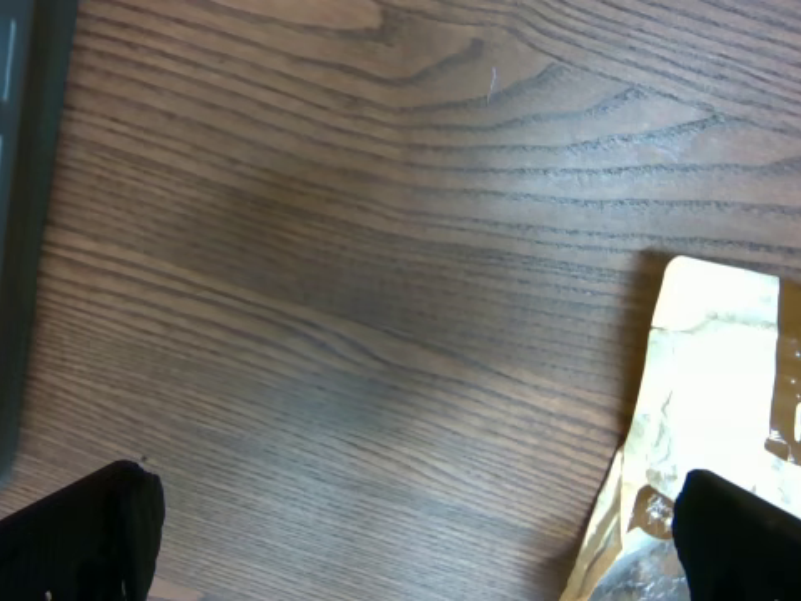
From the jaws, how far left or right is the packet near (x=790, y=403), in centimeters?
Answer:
Right by 13.4 cm
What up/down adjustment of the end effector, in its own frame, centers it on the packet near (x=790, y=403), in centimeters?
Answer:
Down by 4.4 cm
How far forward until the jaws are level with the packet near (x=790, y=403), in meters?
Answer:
About 0.085 m
